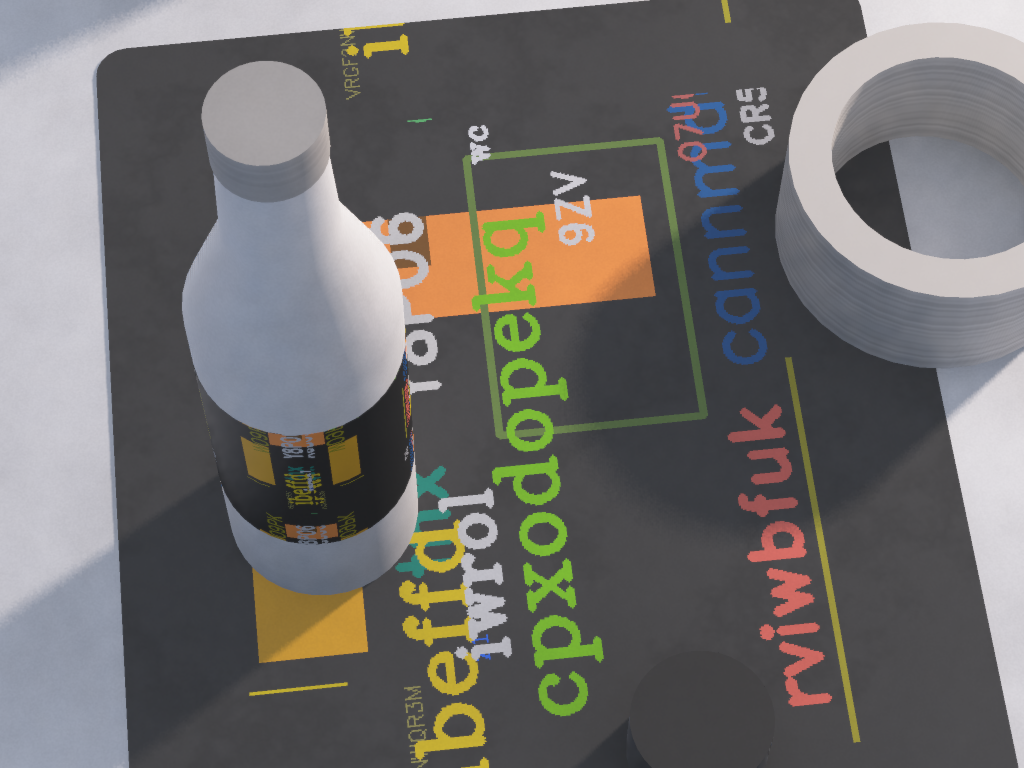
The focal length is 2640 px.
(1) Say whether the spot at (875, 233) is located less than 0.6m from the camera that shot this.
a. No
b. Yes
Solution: a.
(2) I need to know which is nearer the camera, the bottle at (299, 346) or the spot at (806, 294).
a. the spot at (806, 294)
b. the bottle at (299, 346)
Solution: b.
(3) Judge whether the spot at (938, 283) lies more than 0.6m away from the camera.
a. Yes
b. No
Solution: a.
